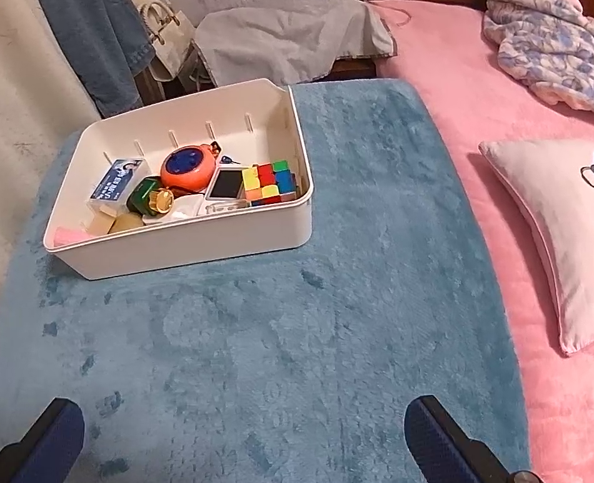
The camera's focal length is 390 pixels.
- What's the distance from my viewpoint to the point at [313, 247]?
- Roughly 16.7 inches.
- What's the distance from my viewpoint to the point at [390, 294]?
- Roughly 15.0 inches.
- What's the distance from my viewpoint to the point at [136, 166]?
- Roughly 19.7 inches.
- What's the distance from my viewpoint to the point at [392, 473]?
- Roughly 10.9 inches.
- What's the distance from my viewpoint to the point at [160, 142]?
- Roughly 21.7 inches.
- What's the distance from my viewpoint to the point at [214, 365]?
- Roughly 14.0 inches.
